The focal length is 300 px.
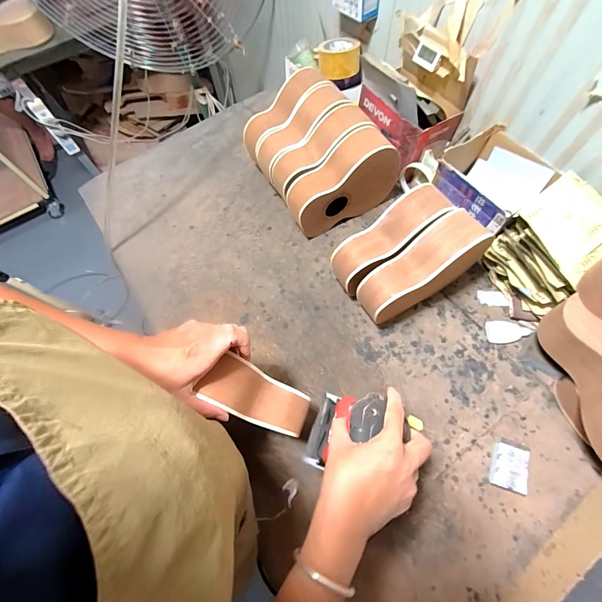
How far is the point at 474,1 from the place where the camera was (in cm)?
52.6

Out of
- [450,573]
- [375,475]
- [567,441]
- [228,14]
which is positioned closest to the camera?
[375,475]

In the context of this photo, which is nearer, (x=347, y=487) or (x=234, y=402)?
(x=347, y=487)

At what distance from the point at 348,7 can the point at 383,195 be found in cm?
43.5

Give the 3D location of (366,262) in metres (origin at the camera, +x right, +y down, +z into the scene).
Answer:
(0.112, -0.066, 0.515)

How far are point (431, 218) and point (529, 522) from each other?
48.9 cm

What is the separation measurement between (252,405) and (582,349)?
48.7cm

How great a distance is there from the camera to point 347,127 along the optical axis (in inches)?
23.24

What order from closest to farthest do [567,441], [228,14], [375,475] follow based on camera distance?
1. [375,475]
2. [567,441]
3. [228,14]

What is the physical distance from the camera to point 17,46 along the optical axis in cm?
105.1

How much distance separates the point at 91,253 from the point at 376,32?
1.745 meters

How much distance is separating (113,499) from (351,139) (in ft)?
2.032

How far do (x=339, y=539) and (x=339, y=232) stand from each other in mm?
571

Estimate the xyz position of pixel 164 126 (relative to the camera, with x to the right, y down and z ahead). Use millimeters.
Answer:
(-778, -998, 1730)

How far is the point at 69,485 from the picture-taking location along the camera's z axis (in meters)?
0.149

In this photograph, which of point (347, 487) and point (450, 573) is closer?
point (347, 487)

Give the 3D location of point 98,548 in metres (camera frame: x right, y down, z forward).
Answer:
(-0.093, 0.114, 0.139)

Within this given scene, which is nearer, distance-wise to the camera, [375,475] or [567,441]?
[375,475]

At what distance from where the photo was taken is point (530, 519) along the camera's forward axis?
0.460 meters

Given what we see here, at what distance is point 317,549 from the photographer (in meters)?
0.277

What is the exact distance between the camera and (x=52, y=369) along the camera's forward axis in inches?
7.54

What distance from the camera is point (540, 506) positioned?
1.526 ft

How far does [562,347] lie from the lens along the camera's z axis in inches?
18.85
